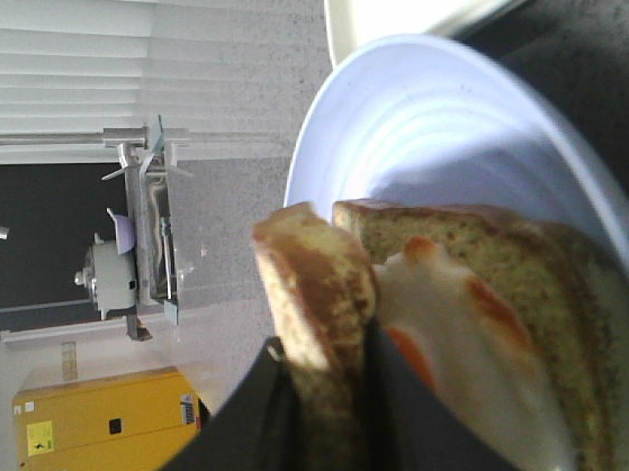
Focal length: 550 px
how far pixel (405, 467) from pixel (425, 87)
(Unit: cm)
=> 14.1 cm.
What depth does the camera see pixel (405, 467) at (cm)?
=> 6.9 cm.
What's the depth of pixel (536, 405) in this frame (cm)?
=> 12.5 cm.
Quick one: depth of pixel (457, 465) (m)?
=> 0.068 m.
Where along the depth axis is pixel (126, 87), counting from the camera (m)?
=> 1.220 m.
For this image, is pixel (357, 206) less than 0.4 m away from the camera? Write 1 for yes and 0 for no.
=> 1
